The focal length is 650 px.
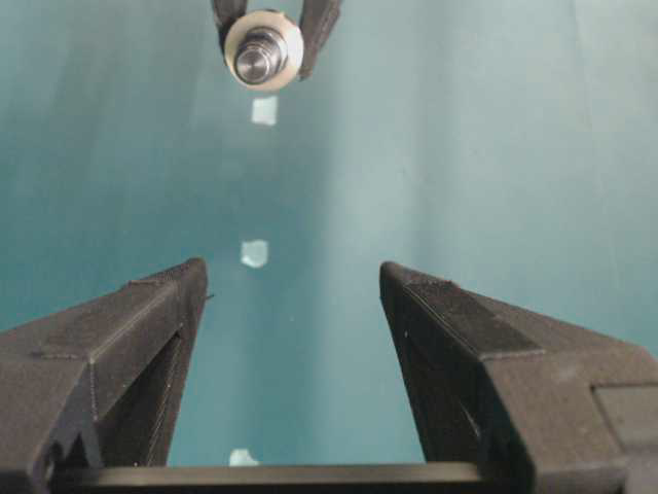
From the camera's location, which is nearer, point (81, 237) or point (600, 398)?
point (600, 398)

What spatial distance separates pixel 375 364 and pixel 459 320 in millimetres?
177

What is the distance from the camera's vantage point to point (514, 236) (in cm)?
31.1

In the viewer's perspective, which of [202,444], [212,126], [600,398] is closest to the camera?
[600,398]

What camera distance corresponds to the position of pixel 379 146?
32.1cm

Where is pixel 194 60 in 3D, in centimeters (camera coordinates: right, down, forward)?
(-6.1, -9.1, 32.7)

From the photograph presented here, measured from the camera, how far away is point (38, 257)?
0.272 metres

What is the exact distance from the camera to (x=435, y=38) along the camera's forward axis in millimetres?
358

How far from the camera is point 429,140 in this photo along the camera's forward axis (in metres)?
0.327

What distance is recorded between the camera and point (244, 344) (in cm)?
27.2

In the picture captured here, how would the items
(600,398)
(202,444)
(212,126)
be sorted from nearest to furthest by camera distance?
1. (600,398)
2. (202,444)
3. (212,126)

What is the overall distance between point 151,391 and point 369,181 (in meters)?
0.203

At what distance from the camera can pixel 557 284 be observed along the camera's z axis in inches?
11.90

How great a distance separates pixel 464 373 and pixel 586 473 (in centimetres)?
2.6

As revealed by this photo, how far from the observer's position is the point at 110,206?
0.286 m

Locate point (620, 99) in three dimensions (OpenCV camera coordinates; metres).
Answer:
(0.167, -0.079, 0.359)

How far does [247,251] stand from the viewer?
28.7 cm

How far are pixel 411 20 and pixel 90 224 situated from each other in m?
0.205

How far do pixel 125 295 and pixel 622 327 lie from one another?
253 millimetres

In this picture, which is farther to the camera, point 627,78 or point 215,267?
point 627,78

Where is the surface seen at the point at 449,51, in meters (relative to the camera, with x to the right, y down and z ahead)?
(0.072, -0.104, 0.356)

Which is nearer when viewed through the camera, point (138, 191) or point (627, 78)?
point (138, 191)

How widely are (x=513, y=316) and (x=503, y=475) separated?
0.112ft
